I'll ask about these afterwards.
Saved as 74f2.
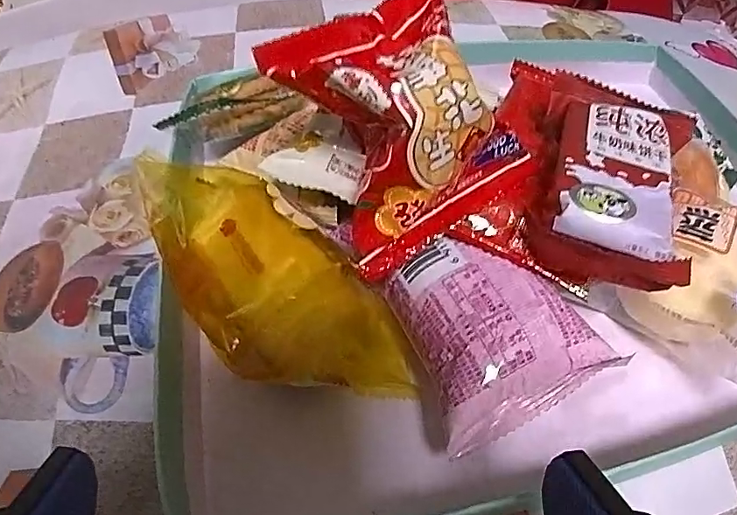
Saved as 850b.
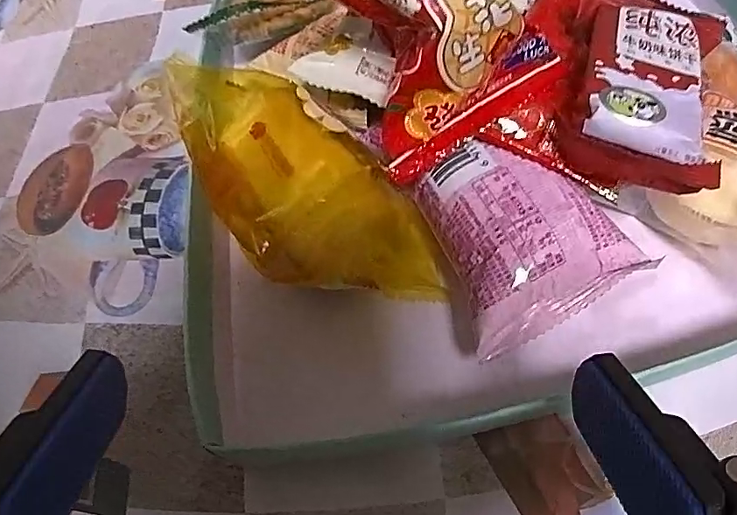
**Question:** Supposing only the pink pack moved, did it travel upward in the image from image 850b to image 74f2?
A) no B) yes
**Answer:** A

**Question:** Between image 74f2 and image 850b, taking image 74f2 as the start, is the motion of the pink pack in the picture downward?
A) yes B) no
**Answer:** B

